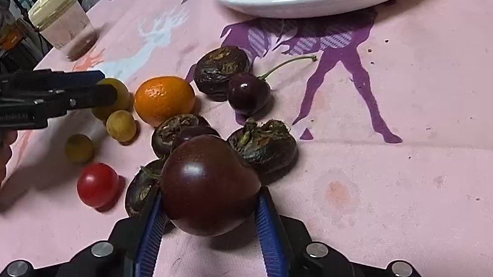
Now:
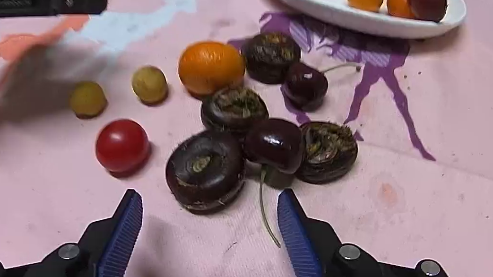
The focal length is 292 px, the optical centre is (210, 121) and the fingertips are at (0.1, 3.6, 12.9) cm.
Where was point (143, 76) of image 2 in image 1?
[111, 122]
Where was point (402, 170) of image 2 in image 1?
[356, 163]
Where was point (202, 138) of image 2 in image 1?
[146, 170]
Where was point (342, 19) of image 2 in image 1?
[293, 10]
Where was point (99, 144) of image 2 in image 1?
[79, 188]
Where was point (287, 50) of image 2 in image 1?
[228, 64]
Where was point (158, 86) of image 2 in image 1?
[125, 127]
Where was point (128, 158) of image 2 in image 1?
[103, 195]
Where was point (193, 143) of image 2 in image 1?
[140, 175]
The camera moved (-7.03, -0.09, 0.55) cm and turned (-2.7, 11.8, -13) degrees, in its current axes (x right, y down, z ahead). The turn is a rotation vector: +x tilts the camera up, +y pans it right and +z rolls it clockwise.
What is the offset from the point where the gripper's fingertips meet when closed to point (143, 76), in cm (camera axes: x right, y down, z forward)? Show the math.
Same point in image 1: (111, 122)
Lens distortion: small
Corrected for the turn = (111, 122) rotated by (2.7, -11.8, 13) degrees = (42, 76)
Parallax in x = 42 - 143 = -101 px
Pixels from centre = 42 - 210 = -168 px
Depth = (focal length × move right - pixels from centre × move ahead) / parallax = (292 × (-7.03) - (-168) × 0.55) / (-101) = (-2052.76 - (-92.4)) / (-101) = -1960.36 / (-101) = 19.4 cm
Right of the camera ≈ -4.6 cm
Down from the camera ≈ -3.1 cm
Offset = (right, down, depth) - fingertips = (-4.6, -3.1, 19.4) - (0.1, 3.6, 12.9) = (-4.7, -6.7, 6.5) cm
Between the fingers? no
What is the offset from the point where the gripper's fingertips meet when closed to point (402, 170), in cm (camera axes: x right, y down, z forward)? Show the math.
Same point in image 1: (356, 163)
Lens distortion: too large to triangulate
Depth ≈ 13.8 cm
Right of the camera ≈ 10.9 cm
Down from the camera ≈ 2.8 cm
Offset = (right, down, depth) - fingertips = (10.9, 2.8, 13.8) - (0.1, 3.6, 12.9) = (10.8, -0.8, 0.9) cm
Between the fingers? no
